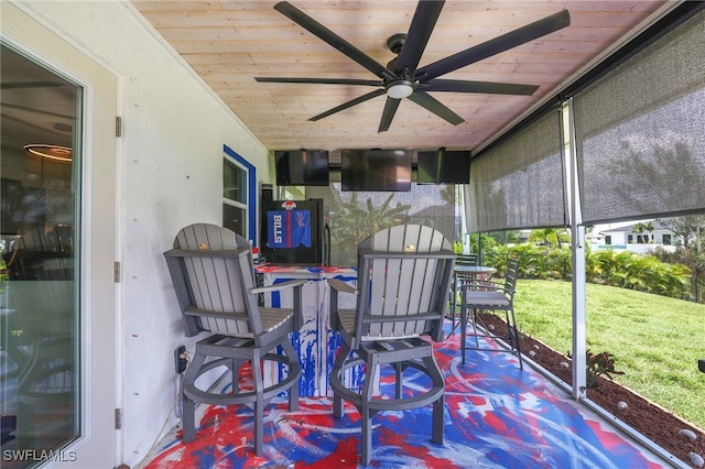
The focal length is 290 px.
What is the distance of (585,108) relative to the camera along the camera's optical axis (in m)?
2.27

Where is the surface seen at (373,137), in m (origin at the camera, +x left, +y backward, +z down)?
(-0.28, -3.86, -1.29)

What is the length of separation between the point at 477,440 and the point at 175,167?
2758 millimetres

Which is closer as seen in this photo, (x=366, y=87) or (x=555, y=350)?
(x=366, y=87)

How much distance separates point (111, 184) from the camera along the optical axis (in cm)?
153

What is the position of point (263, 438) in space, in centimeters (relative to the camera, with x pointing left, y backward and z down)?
(57, -186, 130)

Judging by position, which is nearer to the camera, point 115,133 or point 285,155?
point 115,133

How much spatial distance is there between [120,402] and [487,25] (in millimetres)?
3031

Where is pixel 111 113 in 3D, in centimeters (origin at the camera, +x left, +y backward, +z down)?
(127, -154, -64)

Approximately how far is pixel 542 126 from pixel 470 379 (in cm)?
255

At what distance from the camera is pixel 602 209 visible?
2137 mm

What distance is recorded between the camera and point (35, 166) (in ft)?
3.97

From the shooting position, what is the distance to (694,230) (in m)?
3.62

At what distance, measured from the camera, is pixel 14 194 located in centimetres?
112

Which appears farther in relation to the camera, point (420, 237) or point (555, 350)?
point (555, 350)

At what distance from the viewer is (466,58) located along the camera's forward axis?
5.34 ft

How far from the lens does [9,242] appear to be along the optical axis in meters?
1.13

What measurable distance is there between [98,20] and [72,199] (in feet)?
2.94

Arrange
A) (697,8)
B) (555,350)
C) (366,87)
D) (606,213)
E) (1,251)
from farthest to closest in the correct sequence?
(555,350), (366,87), (606,213), (697,8), (1,251)

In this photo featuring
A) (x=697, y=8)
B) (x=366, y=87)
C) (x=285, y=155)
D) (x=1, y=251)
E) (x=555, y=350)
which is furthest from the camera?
(x=285, y=155)

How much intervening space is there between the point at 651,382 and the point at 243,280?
3.82 metres

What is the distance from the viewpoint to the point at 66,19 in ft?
4.17

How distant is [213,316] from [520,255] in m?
6.28
